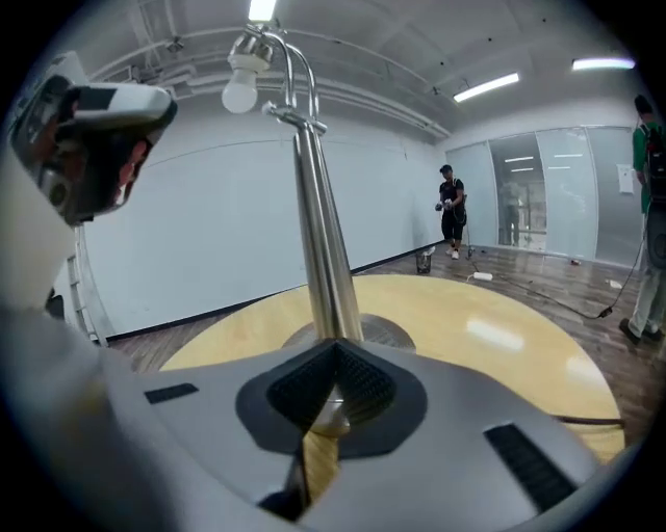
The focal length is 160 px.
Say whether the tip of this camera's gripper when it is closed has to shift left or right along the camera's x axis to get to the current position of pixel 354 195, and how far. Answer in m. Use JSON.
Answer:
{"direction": "right", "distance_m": 0.341}

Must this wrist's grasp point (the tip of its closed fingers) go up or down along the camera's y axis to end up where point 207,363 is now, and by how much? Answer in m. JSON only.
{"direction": "down", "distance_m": 0.103}

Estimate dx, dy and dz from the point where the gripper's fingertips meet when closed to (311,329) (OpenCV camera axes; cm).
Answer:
(-2.2, 3.6, 8.9)

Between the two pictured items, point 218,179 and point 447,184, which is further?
point 447,184

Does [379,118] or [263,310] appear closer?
[263,310]

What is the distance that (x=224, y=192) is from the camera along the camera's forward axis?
5.565 feet

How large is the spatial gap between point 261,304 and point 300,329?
0.210 m

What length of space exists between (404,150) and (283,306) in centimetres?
383.9

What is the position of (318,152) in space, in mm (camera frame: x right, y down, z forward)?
(-12, -88, 110)

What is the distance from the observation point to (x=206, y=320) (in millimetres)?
1716

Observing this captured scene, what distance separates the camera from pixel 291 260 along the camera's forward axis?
219.3cm

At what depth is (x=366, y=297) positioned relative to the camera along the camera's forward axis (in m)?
0.316

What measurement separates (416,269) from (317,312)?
257.5 centimetres

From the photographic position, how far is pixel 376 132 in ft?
8.025

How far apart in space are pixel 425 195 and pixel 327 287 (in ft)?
13.126

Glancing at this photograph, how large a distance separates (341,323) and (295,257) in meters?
2.157

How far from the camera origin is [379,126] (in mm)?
2454

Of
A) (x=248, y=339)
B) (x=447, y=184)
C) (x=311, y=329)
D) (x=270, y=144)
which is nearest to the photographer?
(x=311, y=329)

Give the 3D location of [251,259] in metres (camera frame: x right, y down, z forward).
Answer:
(-1.106, -0.043, 1.964)

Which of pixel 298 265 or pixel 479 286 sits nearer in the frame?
pixel 479 286

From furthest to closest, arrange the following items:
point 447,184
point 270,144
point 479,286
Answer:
point 447,184, point 270,144, point 479,286

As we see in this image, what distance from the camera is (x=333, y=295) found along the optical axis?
0.122m

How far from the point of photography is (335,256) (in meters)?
0.120

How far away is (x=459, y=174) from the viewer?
2.897 meters

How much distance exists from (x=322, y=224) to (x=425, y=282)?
1.018 ft

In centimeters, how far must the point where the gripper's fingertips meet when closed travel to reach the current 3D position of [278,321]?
21.1

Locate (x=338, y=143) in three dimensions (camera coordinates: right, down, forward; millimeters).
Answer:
(78, -1937, 2206)
